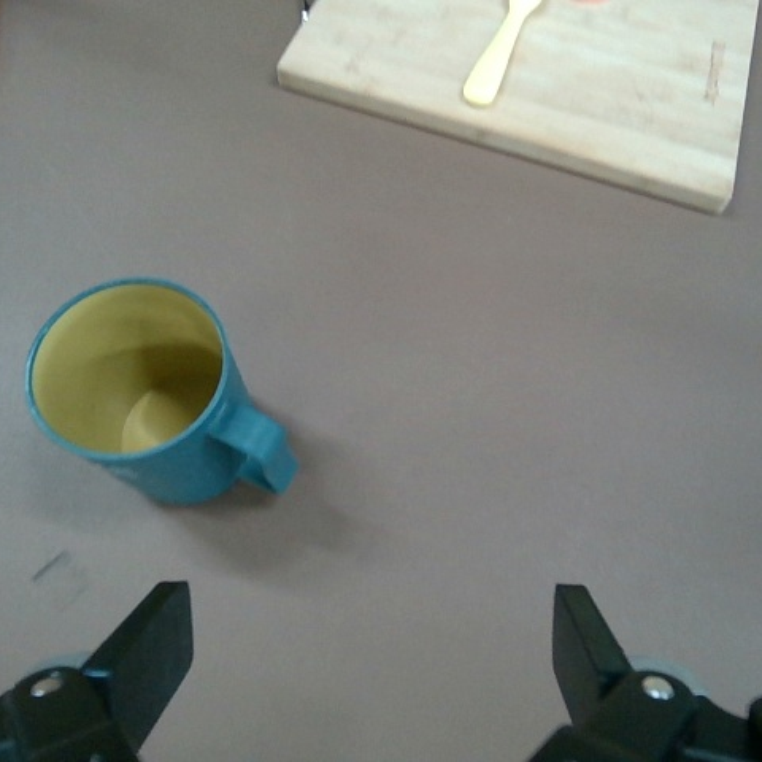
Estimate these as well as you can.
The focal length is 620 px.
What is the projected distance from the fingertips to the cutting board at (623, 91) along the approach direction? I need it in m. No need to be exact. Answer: around 0.30 metres
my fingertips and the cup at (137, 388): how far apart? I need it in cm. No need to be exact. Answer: around 23 centimetres
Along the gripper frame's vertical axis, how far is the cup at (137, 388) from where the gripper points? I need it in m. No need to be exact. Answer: up 0.05 metres
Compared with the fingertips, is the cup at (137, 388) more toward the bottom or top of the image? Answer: top
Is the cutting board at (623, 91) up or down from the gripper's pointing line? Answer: up
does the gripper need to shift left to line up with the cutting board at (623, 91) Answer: no
